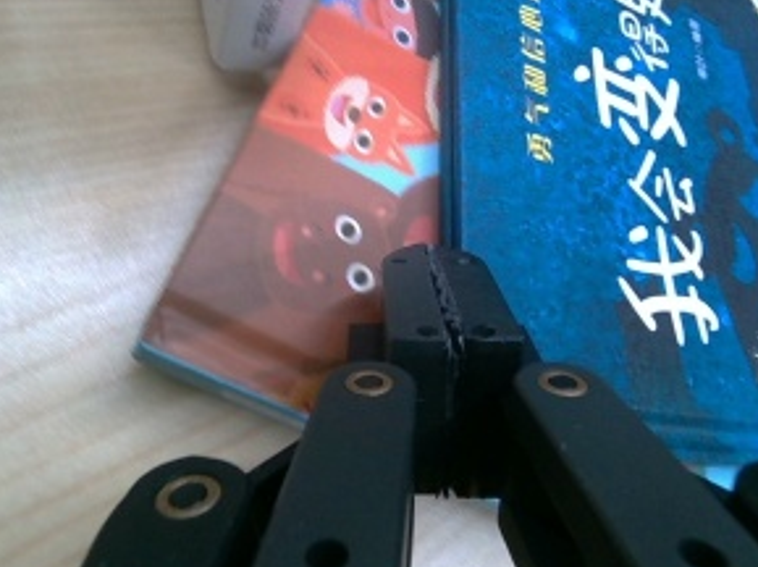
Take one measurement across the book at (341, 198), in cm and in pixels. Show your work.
True size ≈ 3.9 cm
Endpoints: (241, 144), (419, 241)
Size in pixels = √((419 - 241)² + (241 - 144)²) = 203 px
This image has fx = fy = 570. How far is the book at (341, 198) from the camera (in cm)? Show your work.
Depth = focal length · true size / size in pixels = 570 · 3.9 / 203 = 11.0 cm
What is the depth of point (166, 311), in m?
0.09
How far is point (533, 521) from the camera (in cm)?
7.1
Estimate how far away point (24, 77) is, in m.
0.11
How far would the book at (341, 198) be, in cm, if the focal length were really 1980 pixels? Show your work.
Depth = focal length · true size / size in pixels = 1980 · 3.9 / 203 = 38.0 cm
